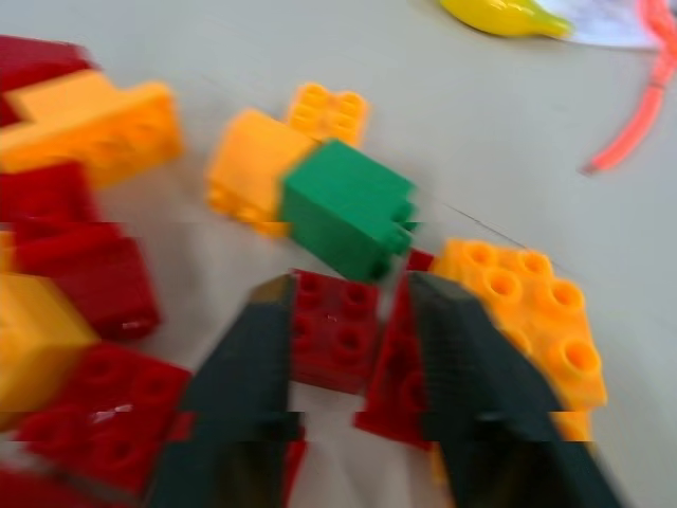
estimated 3D distance, the spot at (18, 108) to the spot at (73, 302) = 0.08m
distance camera to the spot at (381, 453) = 0.11m
camera range to the spot at (73, 302) = 0.11m
est. distance the spot at (372, 381) to the spot at (552, 361) = 0.04m
the spot at (18, 108) depth from viewpoint = 0.13m
range the spot at (32, 345) to the spot at (186, 302) = 0.05m
camera depth of the spot at (552, 361) = 0.10m
the spot at (32, 345) range from camera = 0.09m
